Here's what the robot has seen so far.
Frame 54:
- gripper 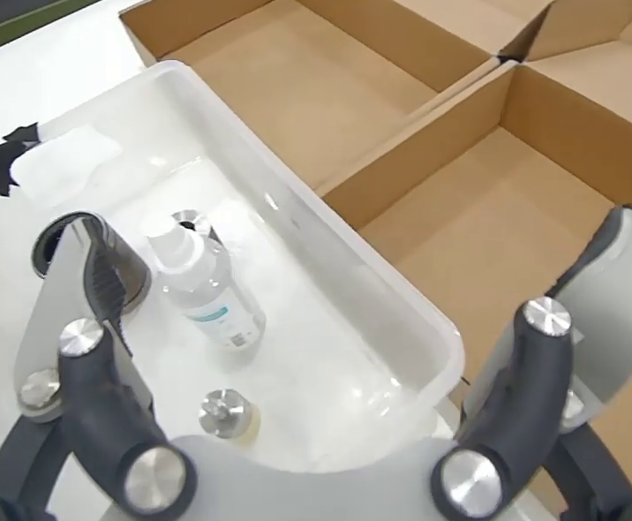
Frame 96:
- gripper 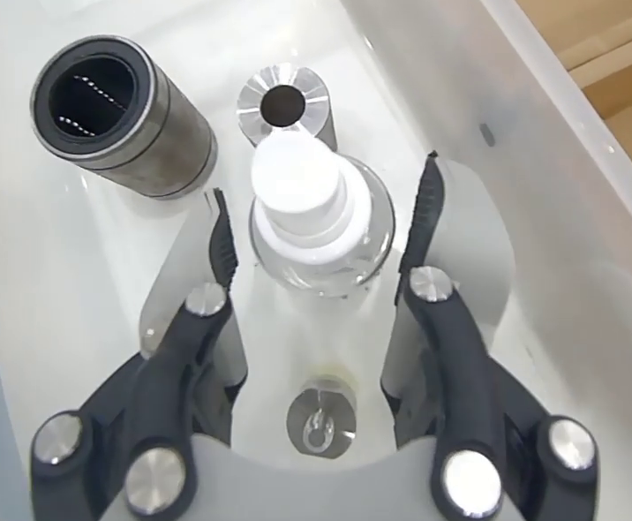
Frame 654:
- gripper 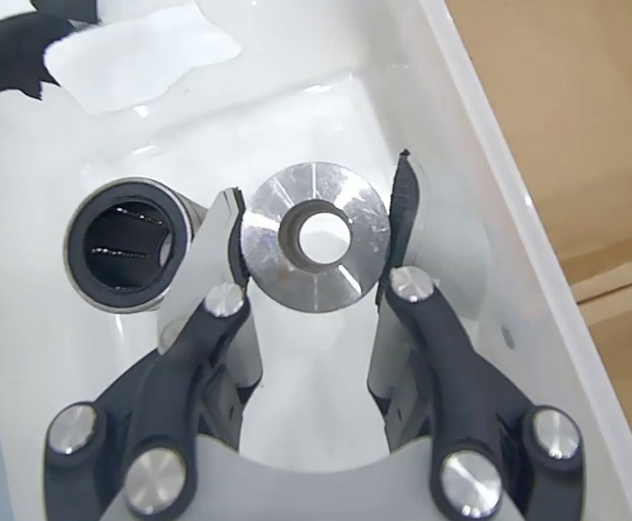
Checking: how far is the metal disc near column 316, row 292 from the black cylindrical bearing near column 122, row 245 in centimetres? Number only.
11.6
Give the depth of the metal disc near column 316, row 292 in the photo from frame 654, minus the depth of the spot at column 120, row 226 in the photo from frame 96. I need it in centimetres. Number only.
-10.6
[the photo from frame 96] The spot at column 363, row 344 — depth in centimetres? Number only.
20.0
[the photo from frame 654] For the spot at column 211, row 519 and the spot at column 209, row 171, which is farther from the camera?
spot at column 209, row 171
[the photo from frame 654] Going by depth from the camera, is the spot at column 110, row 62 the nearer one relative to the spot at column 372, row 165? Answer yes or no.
yes
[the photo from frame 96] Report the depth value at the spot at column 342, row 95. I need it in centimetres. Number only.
20.8
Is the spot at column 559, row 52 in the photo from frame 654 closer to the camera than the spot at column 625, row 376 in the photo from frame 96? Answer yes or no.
no
